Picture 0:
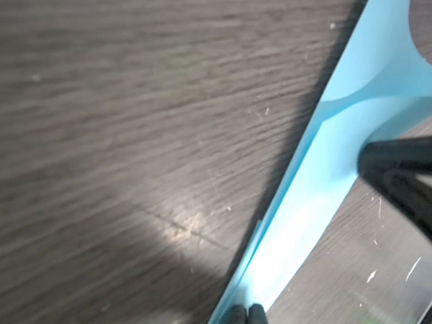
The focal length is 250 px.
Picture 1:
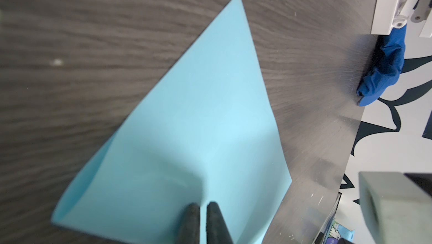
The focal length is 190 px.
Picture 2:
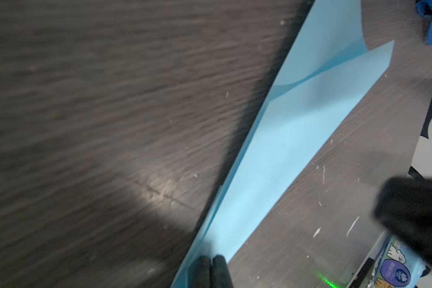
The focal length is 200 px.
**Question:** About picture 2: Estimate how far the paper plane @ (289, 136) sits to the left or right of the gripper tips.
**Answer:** 4.1 cm right.

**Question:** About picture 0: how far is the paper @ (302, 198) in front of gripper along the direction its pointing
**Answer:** Roughly 2.6 cm.

